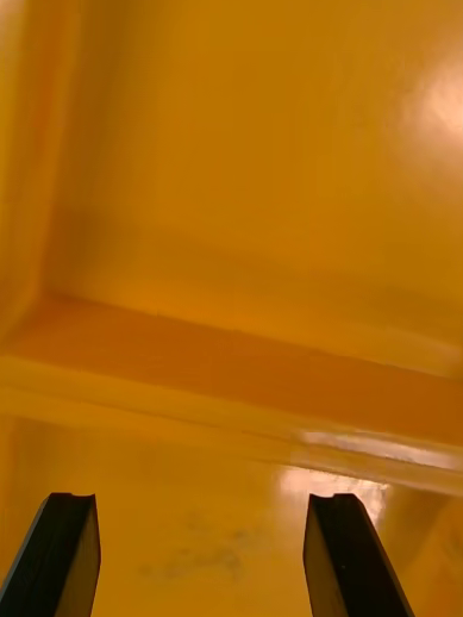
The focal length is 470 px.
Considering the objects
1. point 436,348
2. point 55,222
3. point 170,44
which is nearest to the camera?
point 170,44

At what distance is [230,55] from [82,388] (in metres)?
0.171

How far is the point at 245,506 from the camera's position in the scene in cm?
33.0

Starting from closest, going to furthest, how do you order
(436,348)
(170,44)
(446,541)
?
(170,44) < (436,348) < (446,541)

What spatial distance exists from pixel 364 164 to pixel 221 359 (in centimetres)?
12.6

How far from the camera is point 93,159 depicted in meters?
0.231

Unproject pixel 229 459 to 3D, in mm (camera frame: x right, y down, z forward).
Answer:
(-2, 98, 313)

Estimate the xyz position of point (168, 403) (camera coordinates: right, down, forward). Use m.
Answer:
(-0.029, 0.043, 0.216)

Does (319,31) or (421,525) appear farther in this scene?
(421,525)

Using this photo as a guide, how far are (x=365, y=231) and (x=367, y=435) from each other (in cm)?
10.6

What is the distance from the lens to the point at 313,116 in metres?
0.233

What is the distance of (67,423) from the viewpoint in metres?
0.216

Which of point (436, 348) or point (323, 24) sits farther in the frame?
point (436, 348)

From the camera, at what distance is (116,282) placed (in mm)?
259

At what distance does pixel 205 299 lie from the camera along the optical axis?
0.267 meters

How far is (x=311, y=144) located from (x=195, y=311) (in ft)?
0.359

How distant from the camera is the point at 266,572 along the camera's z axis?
0.356 metres

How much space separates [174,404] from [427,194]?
6.77 inches

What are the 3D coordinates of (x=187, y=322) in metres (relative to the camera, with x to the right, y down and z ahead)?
(-0.026, 0.008, 0.271)

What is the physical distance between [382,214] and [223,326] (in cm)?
10.8

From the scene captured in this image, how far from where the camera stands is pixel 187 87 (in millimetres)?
222

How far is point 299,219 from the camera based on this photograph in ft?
0.829

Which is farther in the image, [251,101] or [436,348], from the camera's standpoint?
[436,348]
